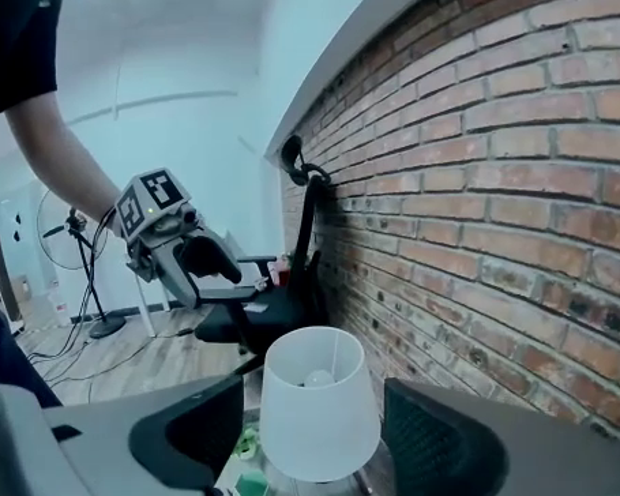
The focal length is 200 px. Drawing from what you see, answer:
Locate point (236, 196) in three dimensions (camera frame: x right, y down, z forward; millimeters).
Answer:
(-716, -510, 1977)

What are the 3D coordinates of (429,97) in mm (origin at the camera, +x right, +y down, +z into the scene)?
(278, -366, 406)

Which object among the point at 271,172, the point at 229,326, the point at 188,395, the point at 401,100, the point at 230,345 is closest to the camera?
the point at 188,395

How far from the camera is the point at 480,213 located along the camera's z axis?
337 mm

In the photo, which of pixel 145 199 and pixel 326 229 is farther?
pixel 326 229

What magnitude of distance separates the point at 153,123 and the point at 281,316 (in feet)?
7.45

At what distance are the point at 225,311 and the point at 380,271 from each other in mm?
733

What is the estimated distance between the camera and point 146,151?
1679 millimetres

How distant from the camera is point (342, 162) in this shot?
83.5 cm

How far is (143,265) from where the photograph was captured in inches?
9.74

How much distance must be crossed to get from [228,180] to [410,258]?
189.6cm

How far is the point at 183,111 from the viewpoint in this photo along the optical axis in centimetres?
173.5

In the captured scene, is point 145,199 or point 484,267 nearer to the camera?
point 145,199

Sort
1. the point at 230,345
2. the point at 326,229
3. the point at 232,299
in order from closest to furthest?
the point at 232,299
the point at 326,229
the point at 230,345

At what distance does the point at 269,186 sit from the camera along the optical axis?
2043mm

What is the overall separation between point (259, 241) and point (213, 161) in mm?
917

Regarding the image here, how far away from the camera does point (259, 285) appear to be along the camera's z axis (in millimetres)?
1146

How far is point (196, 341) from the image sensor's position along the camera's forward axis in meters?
1.44

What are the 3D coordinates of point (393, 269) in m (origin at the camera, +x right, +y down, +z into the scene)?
(0.250, 0.060, 0.596)

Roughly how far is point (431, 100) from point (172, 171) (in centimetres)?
214.4

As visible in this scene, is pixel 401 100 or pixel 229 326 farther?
pixel 229 326

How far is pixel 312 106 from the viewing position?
42.00 inches

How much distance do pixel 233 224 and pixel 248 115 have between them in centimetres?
112.3
